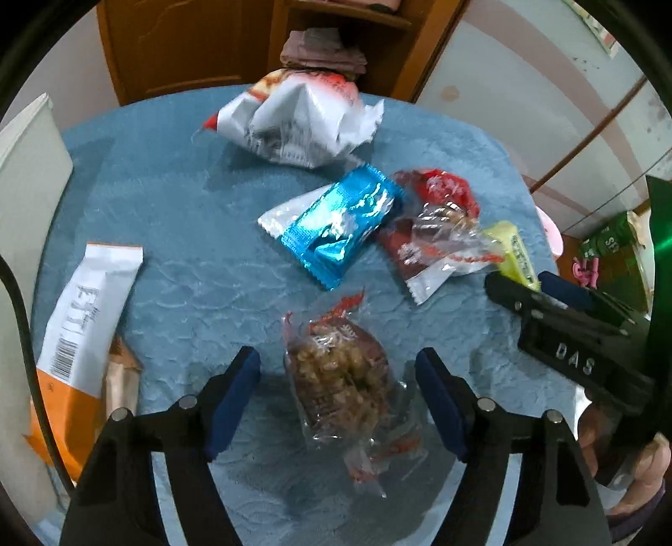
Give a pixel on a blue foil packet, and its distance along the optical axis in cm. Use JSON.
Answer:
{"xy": [340, 227], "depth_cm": 12.2}

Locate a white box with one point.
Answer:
(25,177)

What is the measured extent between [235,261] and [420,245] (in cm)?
9.4

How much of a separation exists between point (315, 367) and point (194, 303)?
70 mm

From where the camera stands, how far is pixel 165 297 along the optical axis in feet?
0.368

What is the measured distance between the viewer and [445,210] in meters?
0.126

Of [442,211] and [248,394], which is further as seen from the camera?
[442,211]

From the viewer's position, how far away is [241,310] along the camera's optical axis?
0.119 metres

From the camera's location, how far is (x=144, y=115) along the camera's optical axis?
0.148 m

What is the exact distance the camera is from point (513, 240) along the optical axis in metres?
0.142

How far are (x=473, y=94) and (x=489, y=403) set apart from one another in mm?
754

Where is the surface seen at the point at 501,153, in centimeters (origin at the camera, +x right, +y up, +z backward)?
(19.2, 15.0, -22.2)

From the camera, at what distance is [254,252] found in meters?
0.129

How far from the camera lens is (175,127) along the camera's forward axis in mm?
148

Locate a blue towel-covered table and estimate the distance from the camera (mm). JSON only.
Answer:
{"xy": [168, 235], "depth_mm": 122}

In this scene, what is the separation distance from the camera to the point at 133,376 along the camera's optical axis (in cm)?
9.3

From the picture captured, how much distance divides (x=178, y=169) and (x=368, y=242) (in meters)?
0.133

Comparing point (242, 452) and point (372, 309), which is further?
point (372, 309)

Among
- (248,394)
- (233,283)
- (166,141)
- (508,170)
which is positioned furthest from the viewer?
(508,170)

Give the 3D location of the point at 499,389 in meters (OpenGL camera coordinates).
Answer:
(0.106, -0.067, -0.131)
